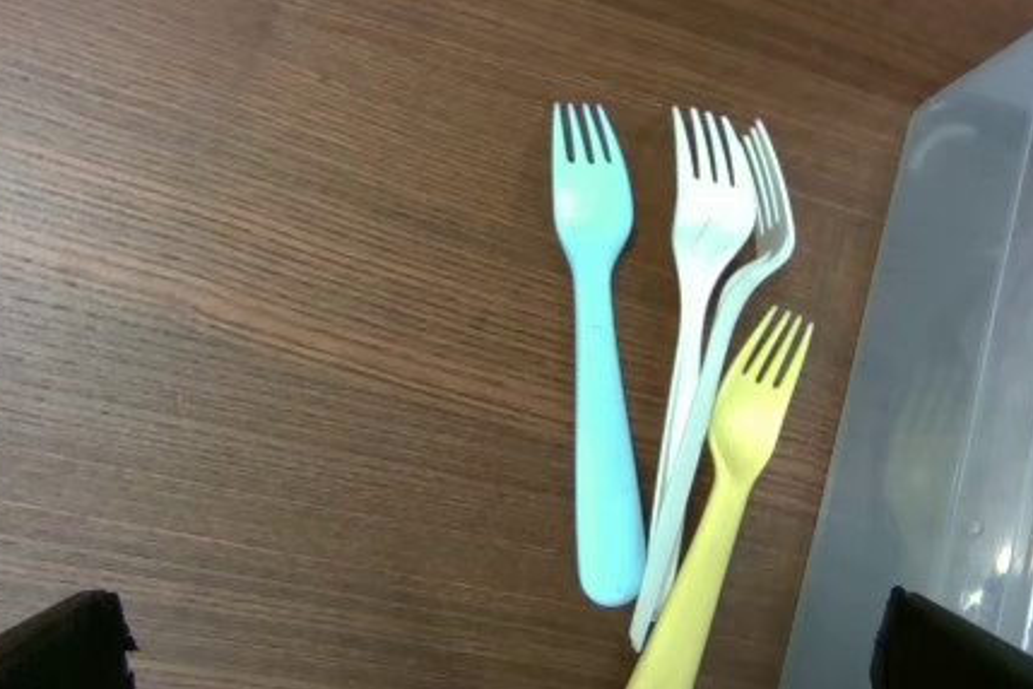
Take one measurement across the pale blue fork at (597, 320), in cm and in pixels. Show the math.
True size ≈ 15.8 cm
Edge pixels: (589, 106), (608, 606)
Apparent size = √((608 − 589)² + (606 − 106)²) = 500 px
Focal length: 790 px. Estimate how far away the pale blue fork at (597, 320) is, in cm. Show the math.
Distance = focal length × true size ÷ apparent size = 790 × 15.8 ÷ 500 = 25.0 cm
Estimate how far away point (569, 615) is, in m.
0.241
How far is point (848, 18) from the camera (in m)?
0.282
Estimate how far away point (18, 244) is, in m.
0.215
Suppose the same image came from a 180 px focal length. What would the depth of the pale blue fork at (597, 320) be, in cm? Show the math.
Distance = focal length × true size ÷ apparent size = 180 × 15.8 ÷ 500 = 5.7 cm
